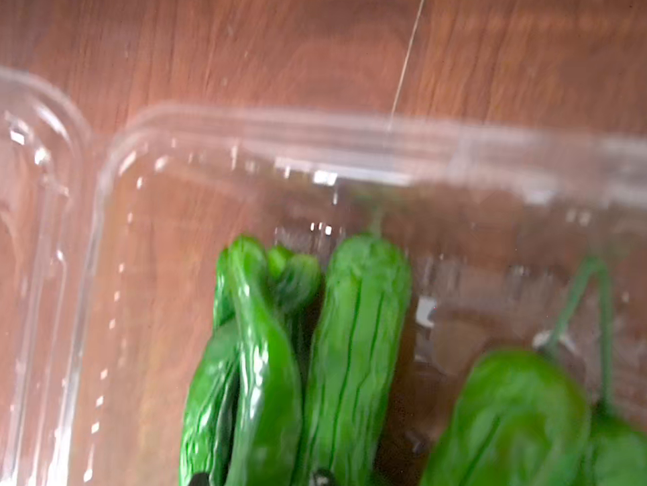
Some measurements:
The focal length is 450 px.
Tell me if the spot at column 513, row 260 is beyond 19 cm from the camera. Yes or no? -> No.
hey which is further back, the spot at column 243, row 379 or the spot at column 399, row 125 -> The spot at column 399, row 125.
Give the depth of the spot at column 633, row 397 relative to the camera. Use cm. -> About 10.7 cm.
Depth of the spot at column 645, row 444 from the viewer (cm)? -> About 9.0 cm.
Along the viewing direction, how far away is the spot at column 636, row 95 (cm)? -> About 10.7 cm.
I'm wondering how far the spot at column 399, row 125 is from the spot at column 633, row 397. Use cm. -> About 7.9 cm.
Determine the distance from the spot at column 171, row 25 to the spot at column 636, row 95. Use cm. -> About 13.1 cm.
